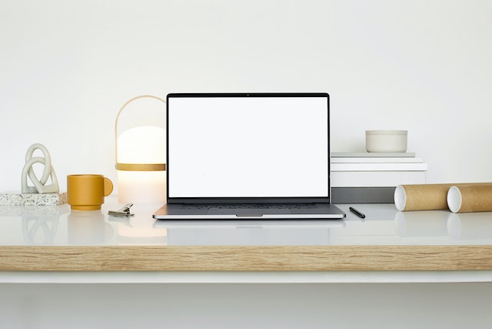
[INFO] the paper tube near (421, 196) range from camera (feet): 5.4
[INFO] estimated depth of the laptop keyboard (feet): 5.5
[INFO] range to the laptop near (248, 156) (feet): 5.7
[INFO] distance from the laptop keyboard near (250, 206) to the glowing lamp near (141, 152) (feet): 1.1
